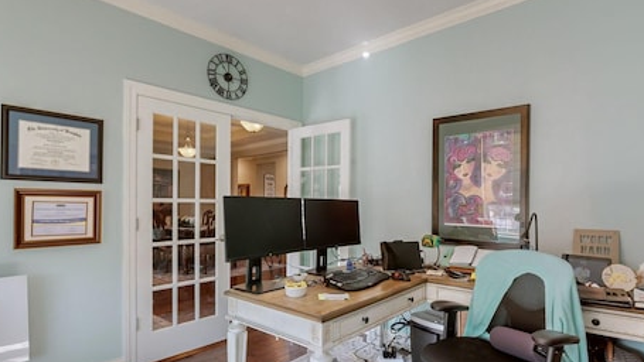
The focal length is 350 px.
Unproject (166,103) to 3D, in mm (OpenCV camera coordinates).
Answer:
(-1223, -599, 2875)

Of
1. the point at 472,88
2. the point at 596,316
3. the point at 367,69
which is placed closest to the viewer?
the point at 596,316

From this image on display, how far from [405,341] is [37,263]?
2.67 metres

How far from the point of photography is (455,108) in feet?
8.88

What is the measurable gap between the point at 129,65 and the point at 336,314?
2389 millimetres

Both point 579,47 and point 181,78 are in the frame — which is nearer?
point 579,47

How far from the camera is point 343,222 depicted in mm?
2356

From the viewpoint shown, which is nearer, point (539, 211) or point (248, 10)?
point (539, 211)

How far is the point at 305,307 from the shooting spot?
152cm

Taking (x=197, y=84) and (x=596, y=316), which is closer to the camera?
(x=596, y=316)

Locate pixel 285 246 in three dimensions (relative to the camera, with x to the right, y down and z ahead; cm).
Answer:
(-20, 38, 194)

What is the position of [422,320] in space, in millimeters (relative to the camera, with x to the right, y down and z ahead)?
(699, 969, 2297)

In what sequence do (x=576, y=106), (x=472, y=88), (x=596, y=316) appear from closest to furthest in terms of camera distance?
1. (x=596, y=316)
2. (x=576, y=106)
3. (x=472, y=88)

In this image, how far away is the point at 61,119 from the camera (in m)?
2.37

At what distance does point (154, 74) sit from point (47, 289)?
1.67 m

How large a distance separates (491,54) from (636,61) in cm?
85

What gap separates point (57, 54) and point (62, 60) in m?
0.04

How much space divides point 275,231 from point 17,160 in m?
1.65

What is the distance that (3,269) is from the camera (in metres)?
2.14

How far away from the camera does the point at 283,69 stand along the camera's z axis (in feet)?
12.1

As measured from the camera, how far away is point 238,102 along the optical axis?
10.9ft

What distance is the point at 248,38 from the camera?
3.24m

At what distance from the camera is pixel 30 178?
7.38ft
